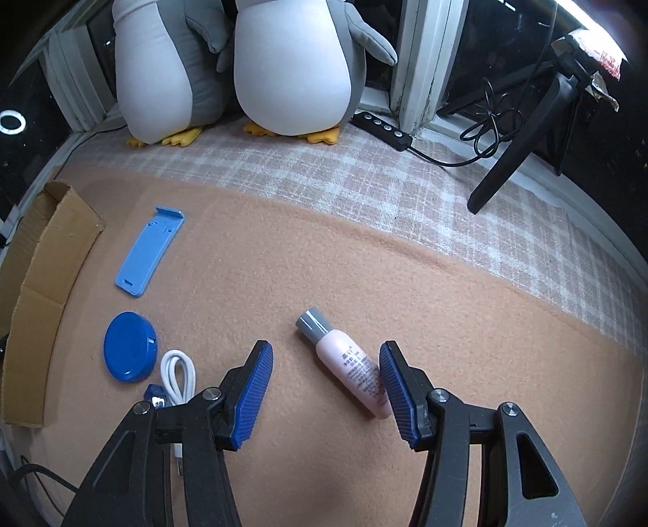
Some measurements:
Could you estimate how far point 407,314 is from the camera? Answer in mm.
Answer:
Point 407,314 sits about 148 millimeters away.
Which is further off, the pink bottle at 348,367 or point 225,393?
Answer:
The farther one is the pink bottle at 348,367.
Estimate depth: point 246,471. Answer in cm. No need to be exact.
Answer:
Close to 11 centimeters.
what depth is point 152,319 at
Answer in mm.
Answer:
The camera is 145 millimeters from point 152,319.
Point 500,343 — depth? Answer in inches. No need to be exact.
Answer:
The depth is 5 inches.
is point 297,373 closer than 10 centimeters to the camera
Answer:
no
